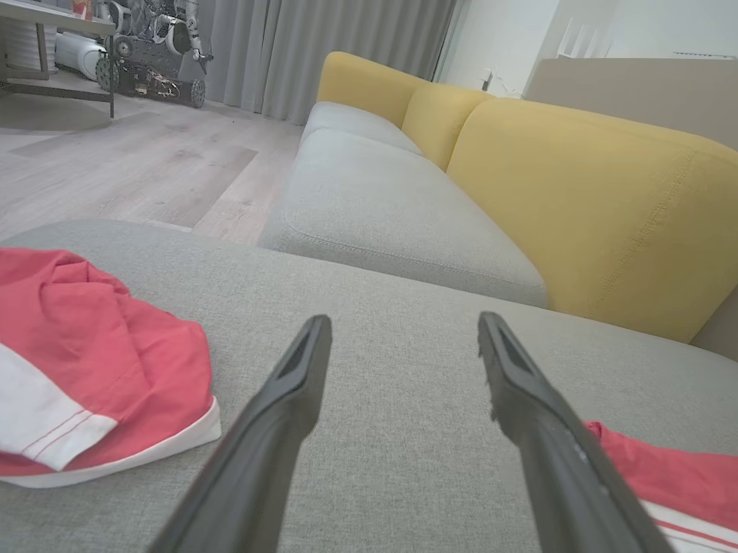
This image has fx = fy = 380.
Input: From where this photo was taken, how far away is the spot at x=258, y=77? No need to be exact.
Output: Approx. 332 cm.
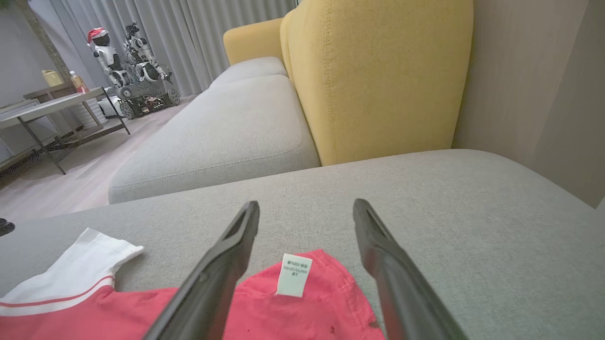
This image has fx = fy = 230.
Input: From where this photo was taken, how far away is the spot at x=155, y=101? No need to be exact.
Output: Approx. 282 cm.
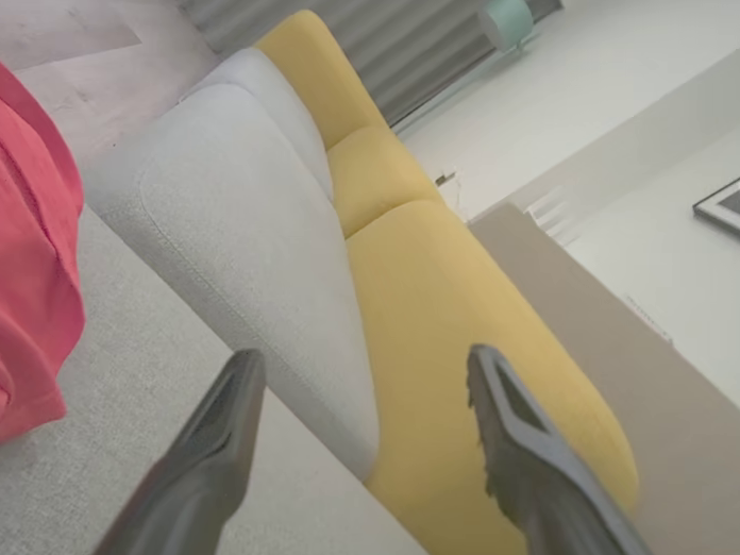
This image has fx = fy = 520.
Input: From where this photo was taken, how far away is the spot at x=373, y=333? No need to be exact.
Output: Approx. 117 cm.
